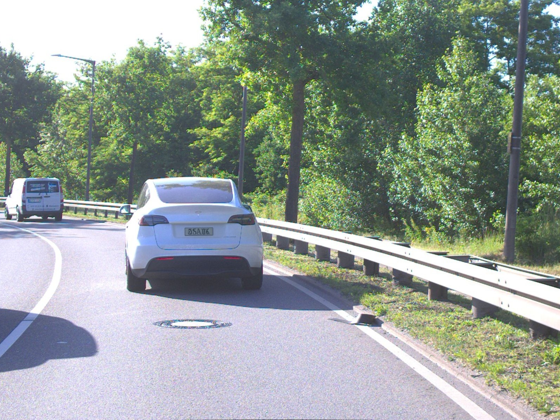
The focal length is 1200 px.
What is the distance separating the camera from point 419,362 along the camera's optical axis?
10.2 m

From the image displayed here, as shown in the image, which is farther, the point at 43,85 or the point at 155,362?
the point at 43,85

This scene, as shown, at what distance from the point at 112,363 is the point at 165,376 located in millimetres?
829

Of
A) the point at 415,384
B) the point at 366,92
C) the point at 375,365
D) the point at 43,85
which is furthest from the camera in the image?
the point at 43,85

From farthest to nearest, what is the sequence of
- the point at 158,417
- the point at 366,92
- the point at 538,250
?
1. the point at 366,92
2. the point at 538,250
3. the point at 158,417

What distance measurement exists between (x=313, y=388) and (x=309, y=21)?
55.5 ft

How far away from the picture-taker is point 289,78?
2854 cm

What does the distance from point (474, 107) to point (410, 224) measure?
5.64 metres

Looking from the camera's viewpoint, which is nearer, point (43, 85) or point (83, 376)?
point (83, 376)

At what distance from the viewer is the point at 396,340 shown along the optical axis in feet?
38.4

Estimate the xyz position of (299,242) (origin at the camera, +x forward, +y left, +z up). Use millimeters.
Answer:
(25877, -413, -690)

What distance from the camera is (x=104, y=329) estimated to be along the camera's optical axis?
12548 millimetres

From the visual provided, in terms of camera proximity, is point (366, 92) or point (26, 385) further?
point (366, 92)

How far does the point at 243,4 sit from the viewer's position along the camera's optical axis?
88.7 ft

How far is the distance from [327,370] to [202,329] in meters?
3.15

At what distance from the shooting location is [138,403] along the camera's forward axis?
8.34 m

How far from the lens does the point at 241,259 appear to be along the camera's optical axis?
1586 cm

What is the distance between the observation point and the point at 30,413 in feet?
26.4

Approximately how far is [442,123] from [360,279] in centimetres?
1753

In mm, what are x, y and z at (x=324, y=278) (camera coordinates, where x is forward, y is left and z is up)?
(18330, -681, -1044)

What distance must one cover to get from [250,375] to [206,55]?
70.8 m

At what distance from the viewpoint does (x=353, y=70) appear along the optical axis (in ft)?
86.0

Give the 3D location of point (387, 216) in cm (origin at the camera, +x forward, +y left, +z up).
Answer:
(3680, -329, -21)
